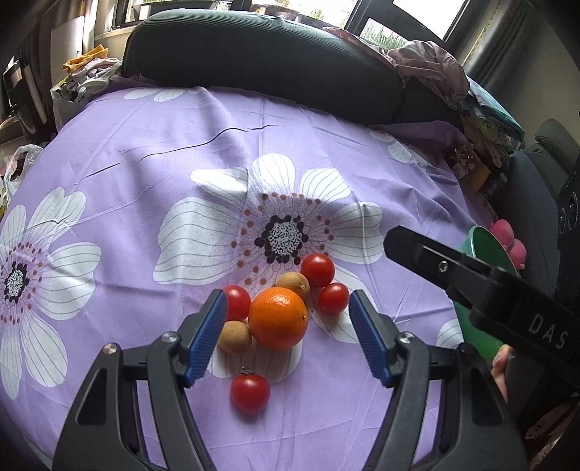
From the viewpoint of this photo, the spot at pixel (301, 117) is 0.379 meters away.
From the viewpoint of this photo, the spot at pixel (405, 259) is 0.096 meters away.
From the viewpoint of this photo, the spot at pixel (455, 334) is 0.174 meters away.
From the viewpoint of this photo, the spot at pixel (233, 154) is 0.241 meters away.
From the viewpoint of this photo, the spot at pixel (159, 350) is 0.065 meters away.
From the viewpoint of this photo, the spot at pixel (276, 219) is 0.205 meters away.
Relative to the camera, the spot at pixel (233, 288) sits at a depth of 0.156 meters.
